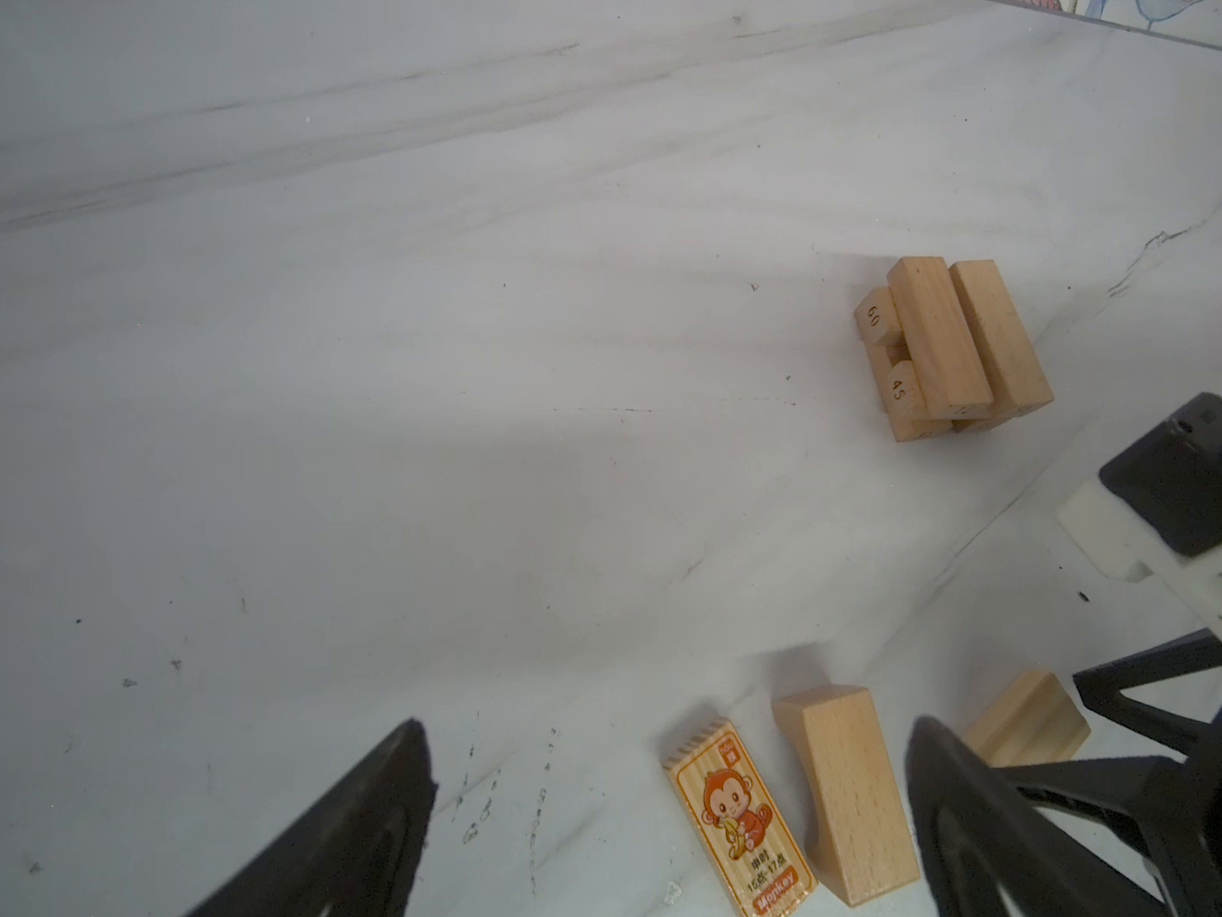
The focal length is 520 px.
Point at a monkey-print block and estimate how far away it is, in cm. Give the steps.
Location: (712, 771)
Edge pixels: (705, 845), (774, 808)
Apparent size = sqrt((774 - 705)^2 + (845 - 808)^2) = 78 px
Real size: about 2.8 cm
Distance = focal length * real size / apparent size = 520 * 2.8 / 78 = 18.7 cm
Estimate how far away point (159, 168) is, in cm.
23.8
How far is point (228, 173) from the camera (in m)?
0.243
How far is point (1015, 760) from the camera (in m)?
0.218
